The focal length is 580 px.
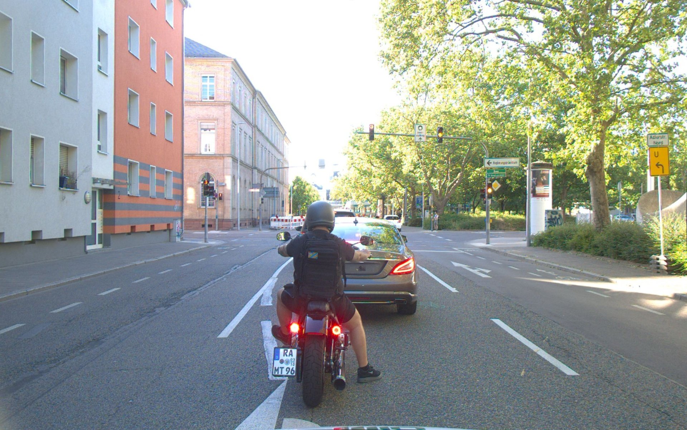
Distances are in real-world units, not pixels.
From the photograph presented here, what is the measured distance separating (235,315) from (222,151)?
1611 inches

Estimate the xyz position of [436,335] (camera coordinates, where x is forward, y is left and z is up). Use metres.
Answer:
(7.43, -1.13, -1.51)

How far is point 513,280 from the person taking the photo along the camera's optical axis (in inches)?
544

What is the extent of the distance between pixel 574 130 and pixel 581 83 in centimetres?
243

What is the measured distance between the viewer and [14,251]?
15328mm

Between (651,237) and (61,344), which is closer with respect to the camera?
(61,344)

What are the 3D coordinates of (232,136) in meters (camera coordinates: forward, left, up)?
(48.86, 9.84, 6.05)

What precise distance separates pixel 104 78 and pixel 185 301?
1352 centimetres

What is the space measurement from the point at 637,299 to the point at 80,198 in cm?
1638

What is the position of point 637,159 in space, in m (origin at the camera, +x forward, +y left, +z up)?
(21.42, -10.69, 1.81)

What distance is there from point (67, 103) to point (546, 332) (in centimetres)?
1603

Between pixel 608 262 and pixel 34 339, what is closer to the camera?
pixel 34 339

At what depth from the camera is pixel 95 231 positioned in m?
21.1

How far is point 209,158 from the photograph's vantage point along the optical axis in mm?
48130

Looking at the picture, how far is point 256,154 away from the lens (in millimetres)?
60629

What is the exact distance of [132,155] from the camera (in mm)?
23637

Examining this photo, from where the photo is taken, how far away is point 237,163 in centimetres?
5120

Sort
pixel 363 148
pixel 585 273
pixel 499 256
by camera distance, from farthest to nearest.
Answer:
pixel 363 148, pixel 499 256, pixel 585 273

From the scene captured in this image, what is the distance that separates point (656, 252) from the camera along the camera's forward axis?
16091mm

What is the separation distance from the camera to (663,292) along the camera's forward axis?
12.2 meters

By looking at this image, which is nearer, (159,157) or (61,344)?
(61,344)

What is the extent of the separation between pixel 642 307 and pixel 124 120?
63.9 feet

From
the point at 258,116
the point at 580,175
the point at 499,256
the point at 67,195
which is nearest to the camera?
the point at 67,195
